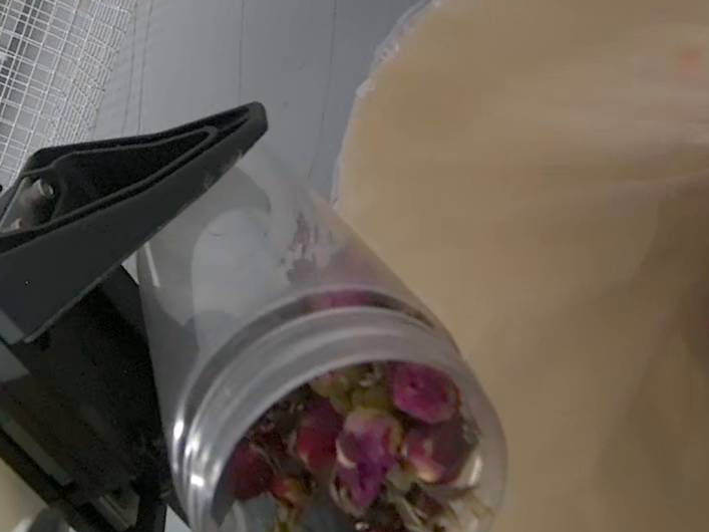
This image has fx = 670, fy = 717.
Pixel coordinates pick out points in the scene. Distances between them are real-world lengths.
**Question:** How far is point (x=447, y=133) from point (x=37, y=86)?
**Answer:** 40 cm.

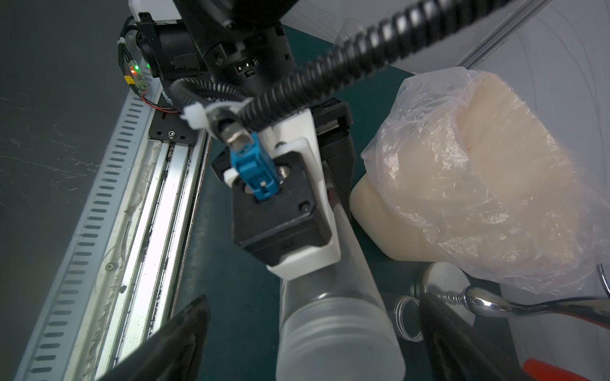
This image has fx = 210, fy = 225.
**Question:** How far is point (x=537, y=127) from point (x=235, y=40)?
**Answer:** 43 cm.

